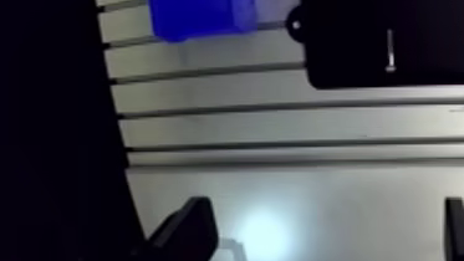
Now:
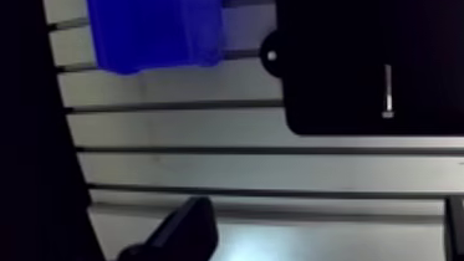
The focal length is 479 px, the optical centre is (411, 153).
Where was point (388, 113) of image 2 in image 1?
[391, 68]
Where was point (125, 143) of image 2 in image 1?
[164, 107]
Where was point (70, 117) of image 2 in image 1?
[114, 87]
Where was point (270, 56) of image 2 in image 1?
[295, 25]
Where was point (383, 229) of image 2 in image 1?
[388, 170]
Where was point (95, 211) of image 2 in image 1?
[132, 172]
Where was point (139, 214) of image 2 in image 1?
[173, 171]
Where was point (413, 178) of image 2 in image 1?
[412, 125]
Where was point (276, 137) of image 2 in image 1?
[299, 93]
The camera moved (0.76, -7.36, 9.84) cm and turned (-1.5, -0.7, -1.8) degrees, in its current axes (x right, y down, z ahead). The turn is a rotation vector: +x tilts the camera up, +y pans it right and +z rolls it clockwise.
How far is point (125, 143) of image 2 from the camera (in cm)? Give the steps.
Same point in image 1: (164, 107)
Lens distortion: too large to triangulate
Estimated depth ≈ 46.2 cm
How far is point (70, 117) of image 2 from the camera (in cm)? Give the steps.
Same point in image 1: (114, 87)
Lens distortion: too large to triangulate
Estimated depth ≈ 44.9 cm
